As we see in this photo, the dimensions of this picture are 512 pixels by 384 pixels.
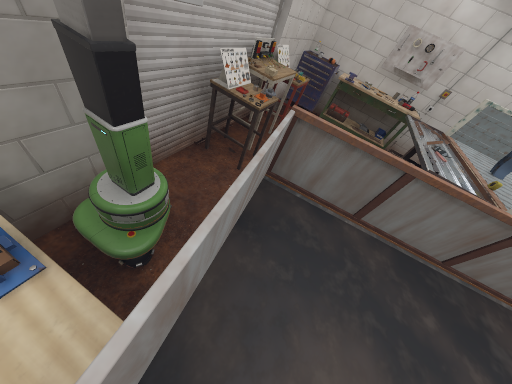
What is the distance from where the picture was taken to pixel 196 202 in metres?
1.729

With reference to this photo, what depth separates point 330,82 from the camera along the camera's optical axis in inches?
149.56

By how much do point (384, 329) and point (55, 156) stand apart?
1757 mm

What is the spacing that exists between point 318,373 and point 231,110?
2.341m

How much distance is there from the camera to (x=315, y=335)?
0.584 meters

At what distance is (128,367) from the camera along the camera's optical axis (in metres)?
0.240

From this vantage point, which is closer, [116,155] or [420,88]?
[116,155]

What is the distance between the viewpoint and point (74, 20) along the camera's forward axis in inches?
20.80

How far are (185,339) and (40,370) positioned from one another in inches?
10.71

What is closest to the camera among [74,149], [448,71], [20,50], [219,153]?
[20,50]

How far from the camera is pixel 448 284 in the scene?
2.975ft

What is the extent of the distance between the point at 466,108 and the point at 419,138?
2.590 meters

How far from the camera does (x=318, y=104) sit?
4.183 m

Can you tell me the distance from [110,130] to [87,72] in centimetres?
19.5

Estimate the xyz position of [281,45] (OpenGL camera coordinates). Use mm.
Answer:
(343, 1968, -2465)

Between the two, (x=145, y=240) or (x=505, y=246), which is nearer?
(x=505, y=246)

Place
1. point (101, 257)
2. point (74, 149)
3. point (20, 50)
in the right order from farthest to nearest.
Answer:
point (101, 257) → point (74, 149) → point (20, 50)

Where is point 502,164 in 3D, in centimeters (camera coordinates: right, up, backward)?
(226.8, 25.3, -168.8)

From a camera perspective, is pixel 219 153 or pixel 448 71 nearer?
pixel 219 153

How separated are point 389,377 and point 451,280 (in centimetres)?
69.1

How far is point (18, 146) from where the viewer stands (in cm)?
86.8

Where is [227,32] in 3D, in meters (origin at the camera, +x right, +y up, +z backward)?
(-0.276, 1.545, -1.777)

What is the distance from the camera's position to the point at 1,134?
0.800 m
